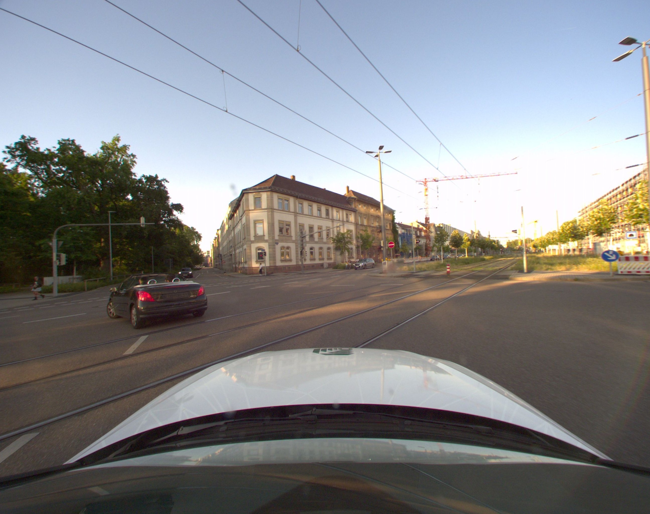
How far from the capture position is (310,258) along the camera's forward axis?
1656 inches

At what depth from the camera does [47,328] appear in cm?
680

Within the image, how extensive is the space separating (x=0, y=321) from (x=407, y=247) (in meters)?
66.8

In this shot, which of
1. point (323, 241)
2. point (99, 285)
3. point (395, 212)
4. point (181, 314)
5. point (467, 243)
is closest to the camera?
point (181, 314)

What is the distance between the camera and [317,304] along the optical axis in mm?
8303

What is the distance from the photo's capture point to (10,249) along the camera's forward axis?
23270 mm

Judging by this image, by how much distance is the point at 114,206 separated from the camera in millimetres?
31933

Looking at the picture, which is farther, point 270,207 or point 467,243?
point 467,243

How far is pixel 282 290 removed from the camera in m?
13.5

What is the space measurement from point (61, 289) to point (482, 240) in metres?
76.8

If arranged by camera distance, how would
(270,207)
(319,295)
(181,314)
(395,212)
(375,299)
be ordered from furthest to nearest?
(395,212) > (270,207) > (319,295) > (375,299) > (181,314)

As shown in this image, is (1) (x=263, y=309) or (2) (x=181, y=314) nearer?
(2) (x=181, y=314)

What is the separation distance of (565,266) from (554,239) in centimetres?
5093

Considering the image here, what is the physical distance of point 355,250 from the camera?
5345 centimetres

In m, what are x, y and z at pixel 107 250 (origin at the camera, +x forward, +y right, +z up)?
(34.55, -31.52, 0.78)

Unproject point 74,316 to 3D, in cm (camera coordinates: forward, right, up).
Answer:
(878, -919, -218)

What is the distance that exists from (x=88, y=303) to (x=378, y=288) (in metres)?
15.8

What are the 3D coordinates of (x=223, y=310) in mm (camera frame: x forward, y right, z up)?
(7960, -3469, -1784)

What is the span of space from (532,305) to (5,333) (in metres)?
14.2

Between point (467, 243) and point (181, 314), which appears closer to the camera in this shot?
point (181, 314)

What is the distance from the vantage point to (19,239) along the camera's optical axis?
2502cm

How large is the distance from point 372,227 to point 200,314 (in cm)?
5584

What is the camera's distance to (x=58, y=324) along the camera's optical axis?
7440 mm
